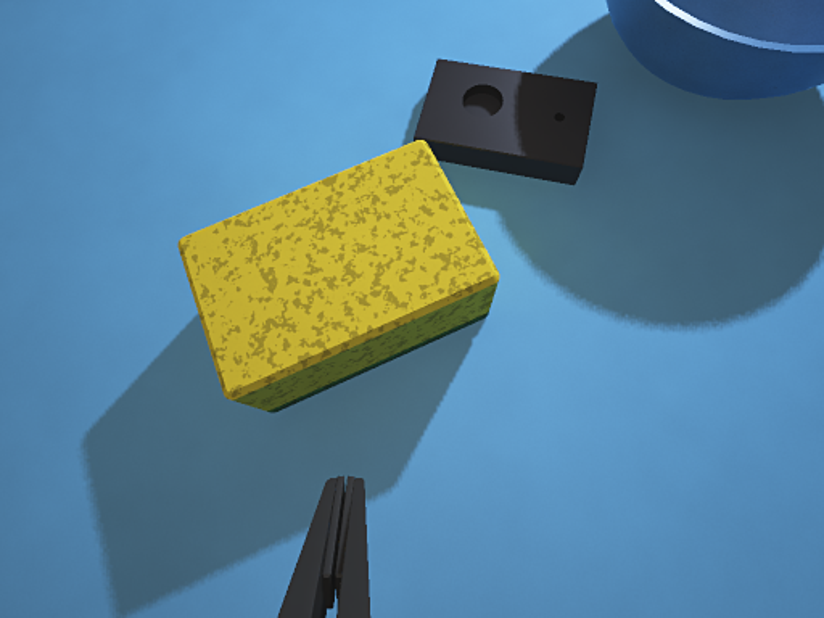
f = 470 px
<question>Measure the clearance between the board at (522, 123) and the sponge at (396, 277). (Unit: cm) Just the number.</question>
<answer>1.9</answer>
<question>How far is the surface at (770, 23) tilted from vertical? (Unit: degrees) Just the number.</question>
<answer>81</answer>
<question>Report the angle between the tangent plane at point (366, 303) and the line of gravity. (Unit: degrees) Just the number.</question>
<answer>90</answer>
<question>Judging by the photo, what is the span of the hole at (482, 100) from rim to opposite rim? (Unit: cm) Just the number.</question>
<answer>1.8</answer>
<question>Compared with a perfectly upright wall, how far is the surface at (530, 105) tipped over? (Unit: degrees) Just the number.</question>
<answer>90</answer>
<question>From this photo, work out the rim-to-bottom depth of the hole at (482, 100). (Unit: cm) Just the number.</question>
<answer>0.5</answer>
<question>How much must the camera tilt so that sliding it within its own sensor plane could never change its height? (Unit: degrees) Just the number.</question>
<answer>19</answer>
